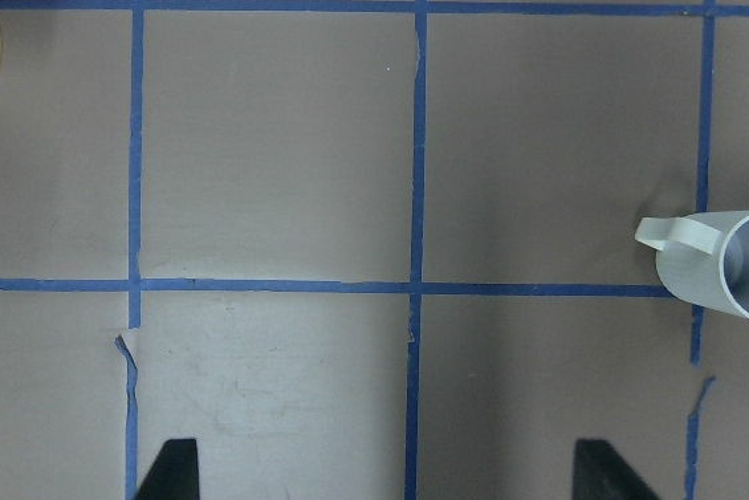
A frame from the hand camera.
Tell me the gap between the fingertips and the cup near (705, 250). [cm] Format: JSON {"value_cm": 37.4}
